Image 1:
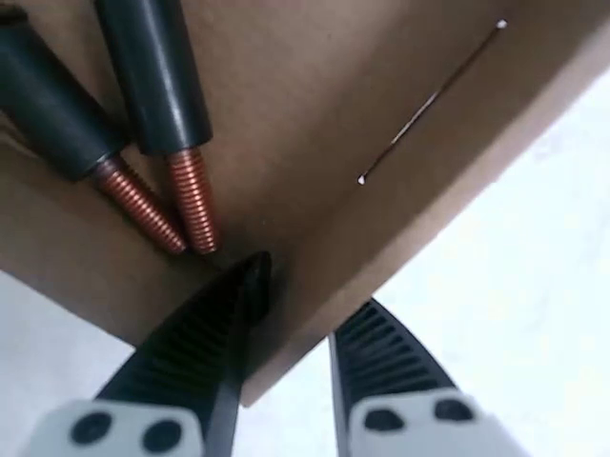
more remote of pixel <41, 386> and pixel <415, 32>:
Pixel <41, 386>.
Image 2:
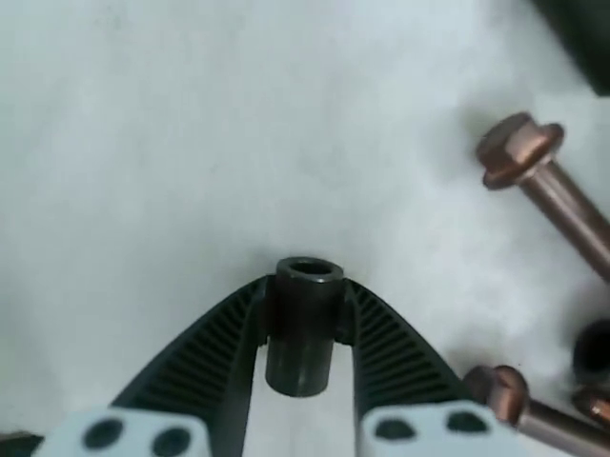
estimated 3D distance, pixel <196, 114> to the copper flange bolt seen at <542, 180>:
9 cm.
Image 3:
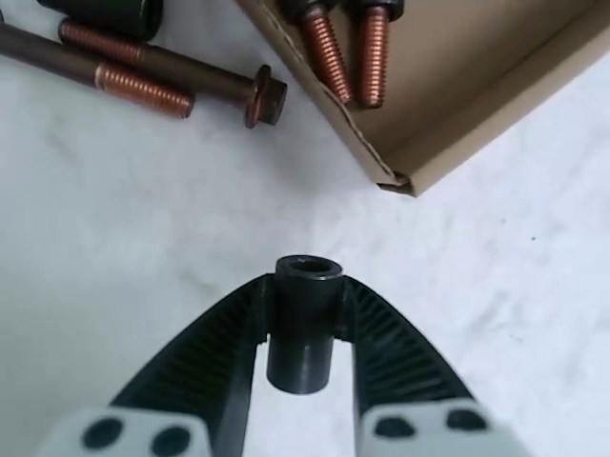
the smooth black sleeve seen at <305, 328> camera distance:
12 cm.
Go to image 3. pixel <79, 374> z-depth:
16 cm.
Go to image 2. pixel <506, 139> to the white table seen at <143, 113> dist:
10 cm.
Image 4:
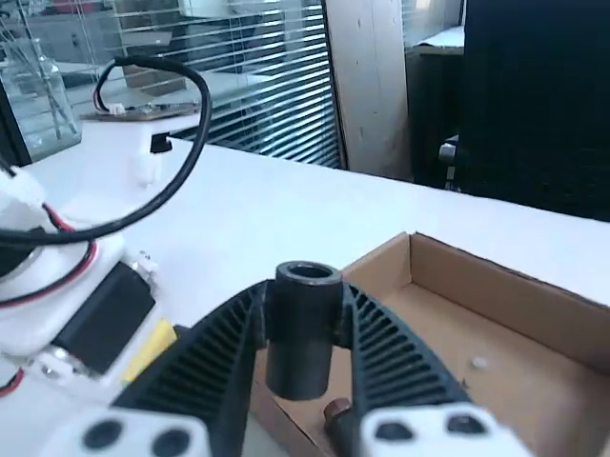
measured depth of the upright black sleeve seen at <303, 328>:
12 cm.
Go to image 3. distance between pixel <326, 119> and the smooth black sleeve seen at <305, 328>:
8 cm.
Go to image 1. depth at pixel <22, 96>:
11 cm.
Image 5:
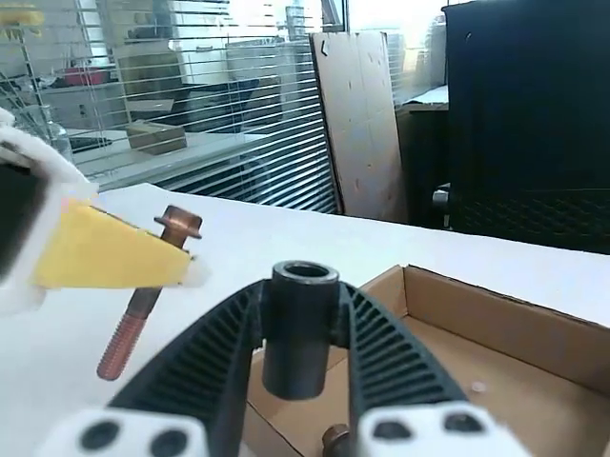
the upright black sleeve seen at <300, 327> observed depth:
12 cm.
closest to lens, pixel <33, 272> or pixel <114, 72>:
Pixel <33, 272>.
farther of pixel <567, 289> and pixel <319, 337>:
Pixel <567, 289>.
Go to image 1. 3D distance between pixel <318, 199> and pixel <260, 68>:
4 cm.
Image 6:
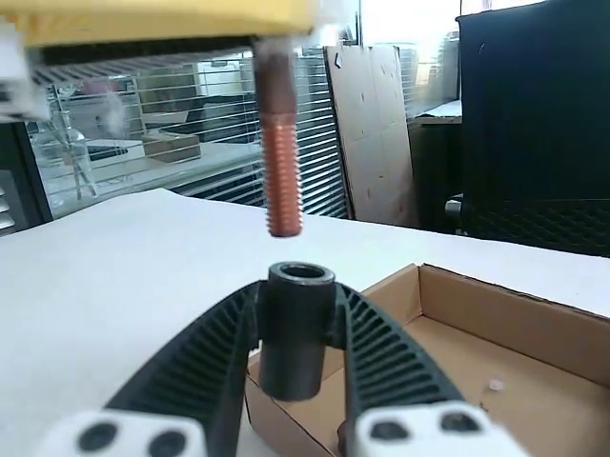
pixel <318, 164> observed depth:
106 cm.
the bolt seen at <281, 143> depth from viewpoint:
10 cm.
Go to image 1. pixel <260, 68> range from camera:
12 cm.
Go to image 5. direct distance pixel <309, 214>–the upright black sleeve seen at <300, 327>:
42 cm.
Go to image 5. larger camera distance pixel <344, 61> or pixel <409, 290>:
Pixel <344, 61>.
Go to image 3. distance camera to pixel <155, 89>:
15 cm.
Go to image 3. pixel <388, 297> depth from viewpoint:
17 cm.
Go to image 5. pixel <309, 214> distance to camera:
53 cm.
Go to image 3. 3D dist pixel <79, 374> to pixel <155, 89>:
11 cm.
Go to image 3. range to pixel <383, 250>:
17 cm.
